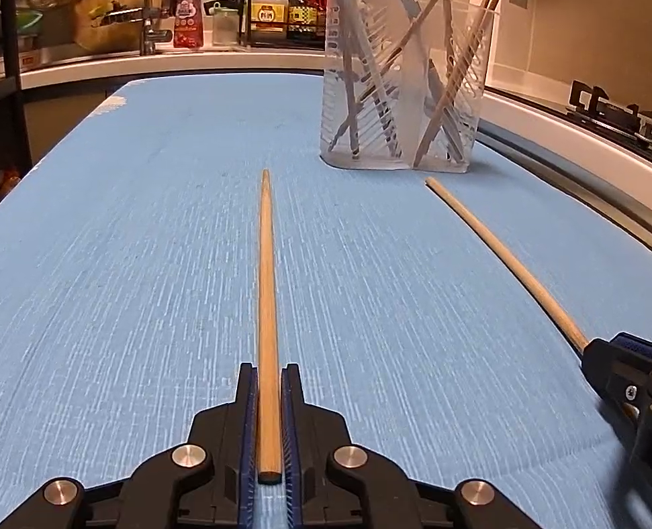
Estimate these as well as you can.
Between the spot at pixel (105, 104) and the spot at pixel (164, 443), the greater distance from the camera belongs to the spot at pixel (105, 104).
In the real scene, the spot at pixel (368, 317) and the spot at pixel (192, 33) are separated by 54.8in, point to point.
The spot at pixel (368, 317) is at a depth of 6.7in.
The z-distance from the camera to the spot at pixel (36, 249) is 7.3in.
